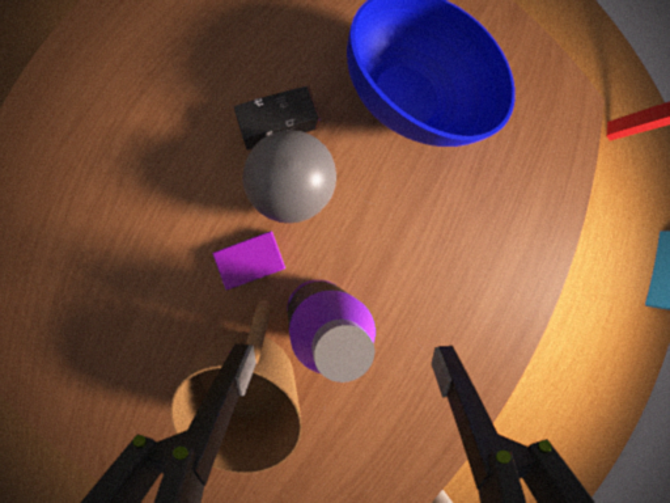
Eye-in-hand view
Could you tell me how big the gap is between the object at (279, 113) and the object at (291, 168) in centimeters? 0.8
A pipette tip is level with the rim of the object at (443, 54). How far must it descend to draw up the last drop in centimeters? 7.1
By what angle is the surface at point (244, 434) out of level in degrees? 89
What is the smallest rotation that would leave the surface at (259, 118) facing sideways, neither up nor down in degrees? 90
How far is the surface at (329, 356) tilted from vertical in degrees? 90
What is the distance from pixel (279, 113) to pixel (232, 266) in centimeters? 12.4
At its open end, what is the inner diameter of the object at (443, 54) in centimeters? 14.0
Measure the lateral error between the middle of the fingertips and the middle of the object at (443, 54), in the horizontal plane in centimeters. 21.5
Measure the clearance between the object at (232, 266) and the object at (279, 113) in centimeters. 7.2
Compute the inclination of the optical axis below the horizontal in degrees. 80
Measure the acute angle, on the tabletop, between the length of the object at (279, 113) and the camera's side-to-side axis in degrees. 19
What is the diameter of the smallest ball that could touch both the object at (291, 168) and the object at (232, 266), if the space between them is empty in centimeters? 1.2
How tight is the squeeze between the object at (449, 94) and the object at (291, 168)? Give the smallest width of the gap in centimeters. 4.5
